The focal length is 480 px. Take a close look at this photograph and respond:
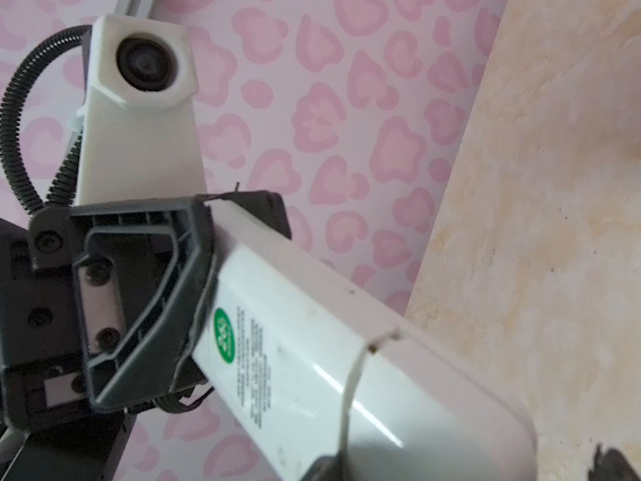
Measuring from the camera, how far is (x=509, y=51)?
52.5cm

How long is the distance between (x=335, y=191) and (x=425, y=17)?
263 mm

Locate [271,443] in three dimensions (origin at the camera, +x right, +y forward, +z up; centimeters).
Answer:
(-1.0, 13.2, -4.8)

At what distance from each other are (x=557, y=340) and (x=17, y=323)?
11.86 inches

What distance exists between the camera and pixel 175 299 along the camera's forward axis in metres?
0.154

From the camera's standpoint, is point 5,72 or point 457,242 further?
point 5,72

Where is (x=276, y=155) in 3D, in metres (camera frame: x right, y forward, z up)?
(-0.049, 0.660, 0.105)

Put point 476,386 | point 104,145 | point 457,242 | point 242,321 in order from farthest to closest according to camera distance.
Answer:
point 457,242, point 104,145, point 242,321, point 476,386

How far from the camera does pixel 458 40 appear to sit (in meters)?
0.653

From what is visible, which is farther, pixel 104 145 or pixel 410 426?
pixel 104 145

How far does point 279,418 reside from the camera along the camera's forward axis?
12.6cm

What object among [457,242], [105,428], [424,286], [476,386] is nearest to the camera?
[476,386]

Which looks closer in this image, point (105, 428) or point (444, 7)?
point (105, 428)

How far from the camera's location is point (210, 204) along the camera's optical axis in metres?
0.157

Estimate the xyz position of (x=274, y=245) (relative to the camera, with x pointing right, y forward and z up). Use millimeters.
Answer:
(-11, 139, -1)

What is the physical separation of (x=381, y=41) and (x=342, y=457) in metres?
0.623

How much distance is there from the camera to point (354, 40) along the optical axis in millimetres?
642

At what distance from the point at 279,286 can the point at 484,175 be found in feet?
1.424

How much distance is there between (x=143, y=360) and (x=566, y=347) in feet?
0.885

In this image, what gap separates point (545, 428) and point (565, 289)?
94 mm

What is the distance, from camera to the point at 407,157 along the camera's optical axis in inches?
26.70

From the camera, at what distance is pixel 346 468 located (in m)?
0.102

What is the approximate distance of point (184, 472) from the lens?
0.713 meters
